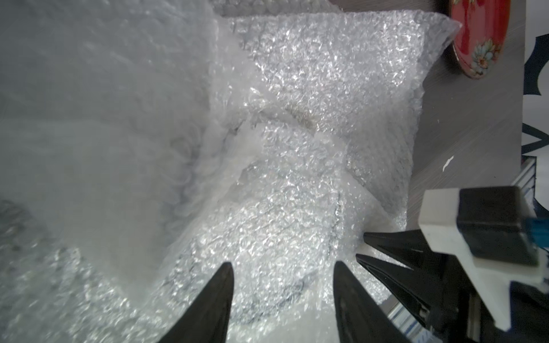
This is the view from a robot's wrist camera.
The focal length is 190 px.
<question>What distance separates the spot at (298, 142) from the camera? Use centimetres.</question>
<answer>Somewhere near 15.6 cm.</answer>
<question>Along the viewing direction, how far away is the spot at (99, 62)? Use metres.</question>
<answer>Its depth is about 0.109 m.</answer>
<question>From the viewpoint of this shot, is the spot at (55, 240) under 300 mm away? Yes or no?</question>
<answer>Yes.</answer>
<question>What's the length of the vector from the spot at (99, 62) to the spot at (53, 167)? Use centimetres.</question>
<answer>roughly 6.1 cm</answer>
